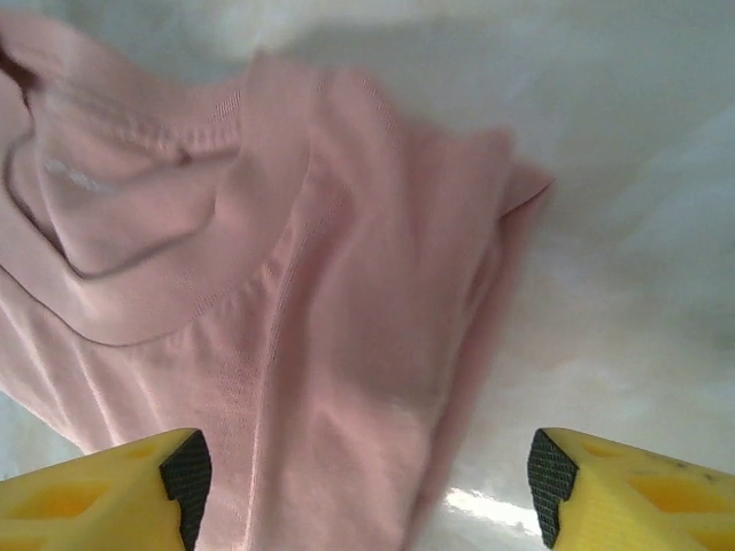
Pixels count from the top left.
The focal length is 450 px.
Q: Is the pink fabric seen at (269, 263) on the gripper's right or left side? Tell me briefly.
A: Hmm, left.
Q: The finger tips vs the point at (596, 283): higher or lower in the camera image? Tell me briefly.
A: The finger tips are lower in the camera image.
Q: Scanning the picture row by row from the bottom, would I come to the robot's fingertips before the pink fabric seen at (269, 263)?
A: Yes.
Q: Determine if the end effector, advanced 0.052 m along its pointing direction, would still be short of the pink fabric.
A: yes
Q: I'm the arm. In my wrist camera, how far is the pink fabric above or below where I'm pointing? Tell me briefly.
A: Just 0.012 m up.
